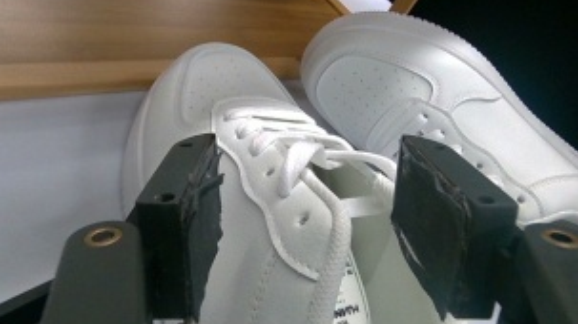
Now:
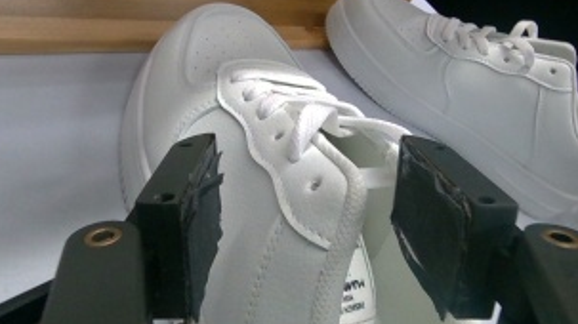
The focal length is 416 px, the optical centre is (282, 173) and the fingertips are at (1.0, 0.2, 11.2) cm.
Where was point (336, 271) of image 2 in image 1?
[325, 301]
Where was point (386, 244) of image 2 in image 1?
[383, 259]
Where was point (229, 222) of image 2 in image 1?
[226, 255]
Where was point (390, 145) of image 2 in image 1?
[376, 176]
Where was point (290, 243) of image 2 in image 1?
[282, 275]
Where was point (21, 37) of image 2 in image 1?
[26, 83]
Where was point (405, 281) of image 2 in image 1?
[401, 294]
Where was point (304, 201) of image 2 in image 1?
[293, 234]
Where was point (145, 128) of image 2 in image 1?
[145, 166]
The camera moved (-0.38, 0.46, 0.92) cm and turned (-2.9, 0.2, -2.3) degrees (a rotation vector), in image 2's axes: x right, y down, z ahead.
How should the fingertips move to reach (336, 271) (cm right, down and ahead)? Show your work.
In image 1: (325, 301)
Lens distortion: small
With the camera's turn undone = (325, 301) rotated by (2.9, -0.2, 2.3) degrees = (318, 280)
Parallax in x = 318 − 336 = -18 px
Pixels from centre = 318 − 282 = 36 px
Depth = (focal length × move right − pixels from centre × move ahead) ÷ parallax = (416 × (-0.38) − 36 × 0.92) ÷ (-18) = (-158.08 − 33.12) ÷ (-18) = -191.2 ÷ (-18) = 10.6 cm
Right of the camera = (x − centre x) × depth ÷ focal length = (336 − 282) × 10.6 ÷ 416 = 1.4 cm
Down from the camera = (y − centre y) × depth ÷ focal length = (271 − 173) × 10.6 ÷ 416 = 2.5 cm
Offset = (right, down, depth) − fingertips = (1.4, 2.5, 10.6) − (1.0, 0.2, 11.2) = (0.4, 2.3, -0.6) cm
Is that point where the fingertips would close? no
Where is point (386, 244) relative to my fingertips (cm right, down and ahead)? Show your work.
In image 1: (383, 259)
Lens distortion: small
With the camera's turn undone = (383, 259) rotated by (2.9, -0.2, 2.3) degrees = (377, 241)
Parallax in x = 377 − 386 = -9 px, too small to triangulate
Depth by eye ≈ 17.5 cm
Right of the camera = (x − centre x) × depth ÷ focal length = (386 − 282) × 17.5 ÷ 416 = 4.4 cm
Down from the camera = (y − centre y) × depth ÷ focal length = (244 − 173) × 17.5 ÷ 416 = 3.0 cm
Offset = (right, down, depth) − fingertips = (4.4, 3.0, 17.5) − (1.0, 0.2, 11.2) = (3.4, 2.8, 6.3) cm
Is that point where the fingertips would close? no
